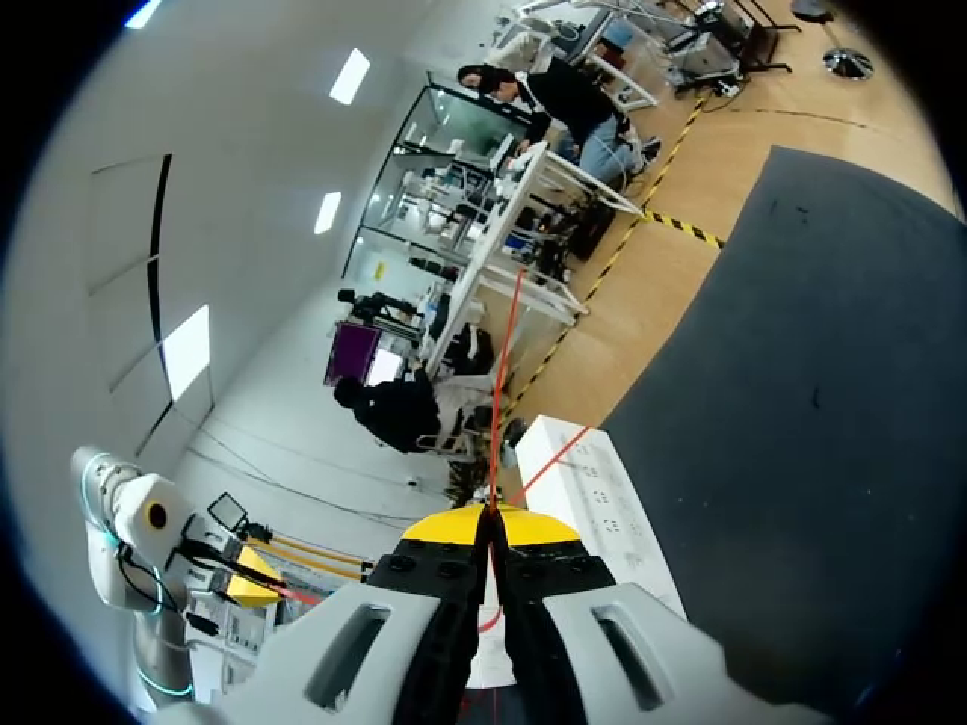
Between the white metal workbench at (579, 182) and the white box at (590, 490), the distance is 2.073 metres.
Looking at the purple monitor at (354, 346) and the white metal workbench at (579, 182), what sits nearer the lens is the white metal workbench.
